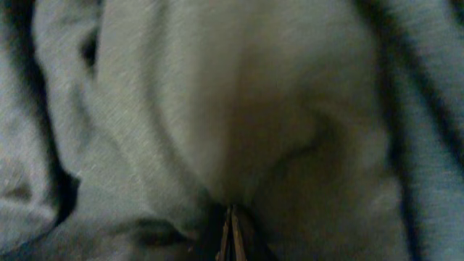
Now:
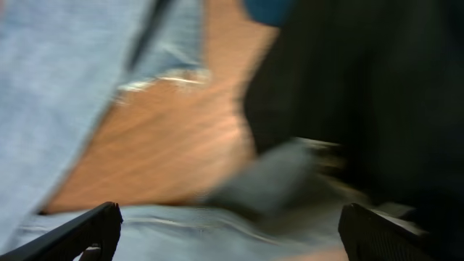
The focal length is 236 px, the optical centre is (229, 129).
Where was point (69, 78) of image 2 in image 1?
out of view
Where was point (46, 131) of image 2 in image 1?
out of view
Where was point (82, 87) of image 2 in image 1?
out of view
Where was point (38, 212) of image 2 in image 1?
out of view
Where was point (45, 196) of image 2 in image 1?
out of view
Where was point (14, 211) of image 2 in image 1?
out of view
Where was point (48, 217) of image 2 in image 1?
out of view
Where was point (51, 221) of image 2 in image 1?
out of view
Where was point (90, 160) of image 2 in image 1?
out of view
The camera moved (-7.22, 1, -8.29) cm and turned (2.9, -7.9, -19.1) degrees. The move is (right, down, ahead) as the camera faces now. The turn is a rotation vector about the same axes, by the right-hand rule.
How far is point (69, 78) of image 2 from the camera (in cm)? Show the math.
Match in image 1: out of view, so can't triangulate
Depth ≈ 24.4 cm
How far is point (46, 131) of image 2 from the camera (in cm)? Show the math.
Match in image 1: out of view, so can't triangulate
Depth ≈ 25.3 cm
